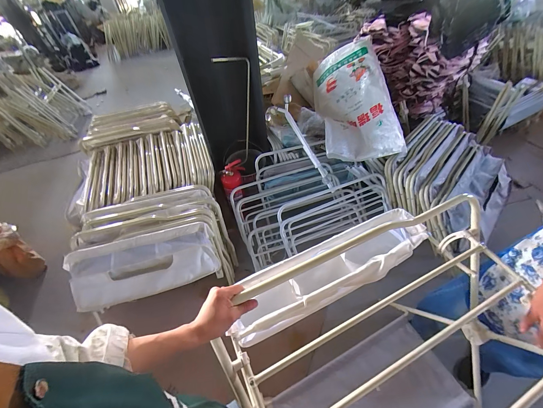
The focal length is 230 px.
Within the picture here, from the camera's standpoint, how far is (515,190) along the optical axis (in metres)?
1.93

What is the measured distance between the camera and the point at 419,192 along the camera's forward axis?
137.7 centimetres

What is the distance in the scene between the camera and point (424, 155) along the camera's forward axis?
57.14 inches

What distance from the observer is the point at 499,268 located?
74.0 centimetres

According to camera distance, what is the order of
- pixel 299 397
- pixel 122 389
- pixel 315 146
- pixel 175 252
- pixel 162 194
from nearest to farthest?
pixel 122 389
pixel 299 397
pixel 175 252
pixel 162 194
pixel 315 146

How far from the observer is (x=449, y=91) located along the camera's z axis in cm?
187.2

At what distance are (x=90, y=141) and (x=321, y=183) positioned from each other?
198.8 centimetres

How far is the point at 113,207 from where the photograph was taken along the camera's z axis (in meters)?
1.38

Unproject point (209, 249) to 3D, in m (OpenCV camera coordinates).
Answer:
(-0.317, 0.233, 1.190)

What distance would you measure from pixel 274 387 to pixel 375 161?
4.358ft

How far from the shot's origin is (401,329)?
1047 mm

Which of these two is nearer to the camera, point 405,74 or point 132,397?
point 132,397

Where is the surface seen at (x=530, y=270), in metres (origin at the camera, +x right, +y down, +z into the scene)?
(0.714, 0.182, 0.645)

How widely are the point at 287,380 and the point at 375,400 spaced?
34.7 cm

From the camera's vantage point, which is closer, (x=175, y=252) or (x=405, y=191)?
(x=175, y=252)

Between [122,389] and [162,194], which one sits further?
[162,194]

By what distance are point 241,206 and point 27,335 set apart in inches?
52.65

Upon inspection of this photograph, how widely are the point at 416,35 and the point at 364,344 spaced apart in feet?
6.60

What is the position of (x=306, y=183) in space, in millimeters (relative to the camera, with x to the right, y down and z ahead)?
(237, -138, 1587)

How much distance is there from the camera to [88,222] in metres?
1.33

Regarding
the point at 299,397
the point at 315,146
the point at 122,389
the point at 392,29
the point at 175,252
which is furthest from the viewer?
the point at 392,29

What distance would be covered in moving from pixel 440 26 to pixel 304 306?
1936 mm

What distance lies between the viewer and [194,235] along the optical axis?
1.22m
